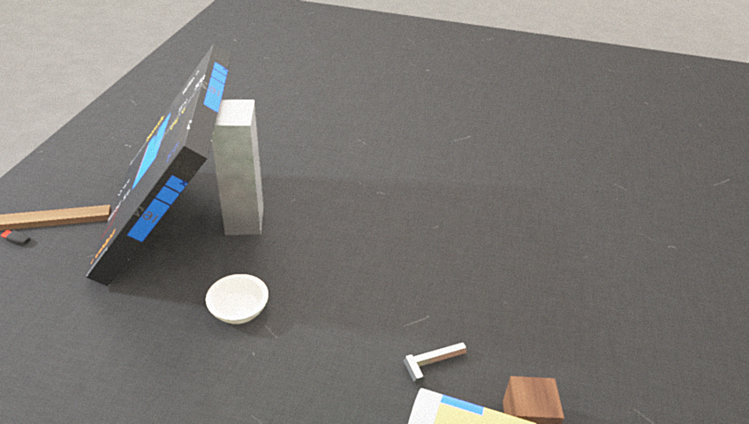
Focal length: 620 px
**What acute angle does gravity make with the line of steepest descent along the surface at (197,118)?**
54 degrees

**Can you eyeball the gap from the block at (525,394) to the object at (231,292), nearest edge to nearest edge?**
20.7 centimeters

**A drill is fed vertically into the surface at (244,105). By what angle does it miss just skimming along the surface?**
90 degrees

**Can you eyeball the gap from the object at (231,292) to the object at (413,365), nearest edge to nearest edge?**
12.5 centimeters

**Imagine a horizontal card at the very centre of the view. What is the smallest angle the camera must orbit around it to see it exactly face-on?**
50 degrees

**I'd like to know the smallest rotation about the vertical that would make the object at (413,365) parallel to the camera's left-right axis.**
21 degrees

